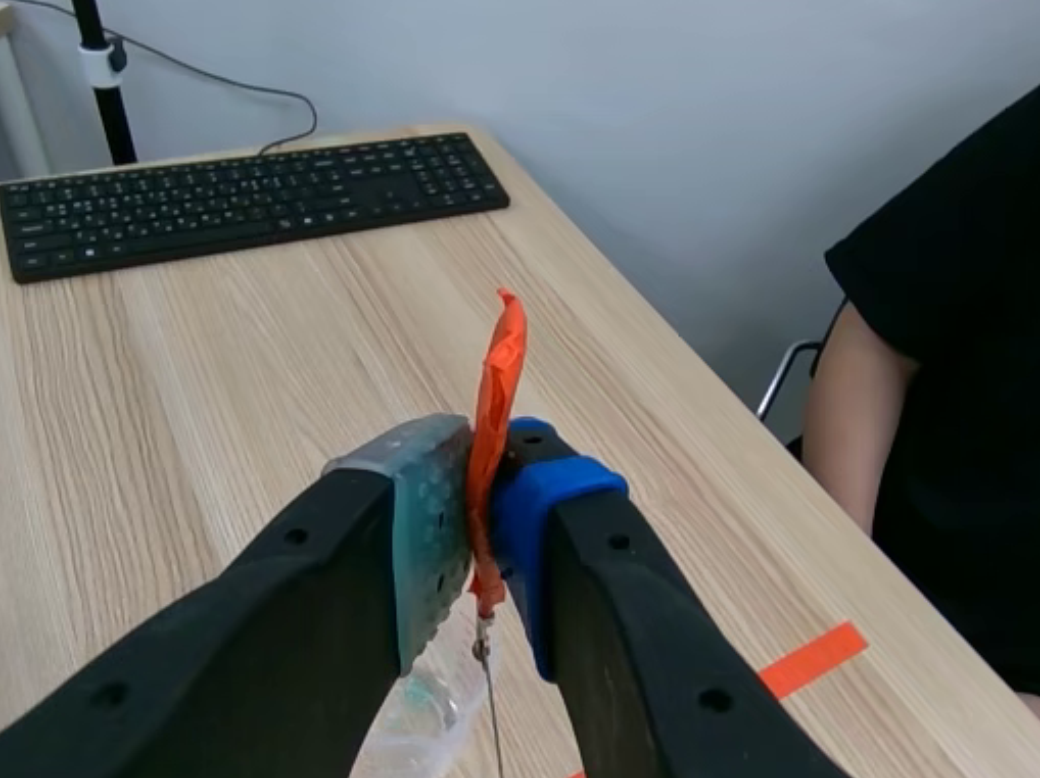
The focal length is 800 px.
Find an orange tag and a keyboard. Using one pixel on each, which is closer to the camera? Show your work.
Orange tag: pixel (477, 476), depth ≈ 12.3 cm
Keyboard: pixel (119, 219), depth ≈ 65.1 cm
Compare the depths: 12.3 < 65.1
Closer: orange tag
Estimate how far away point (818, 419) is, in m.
0.73
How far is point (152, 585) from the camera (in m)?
0.46
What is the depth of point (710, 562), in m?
0.53
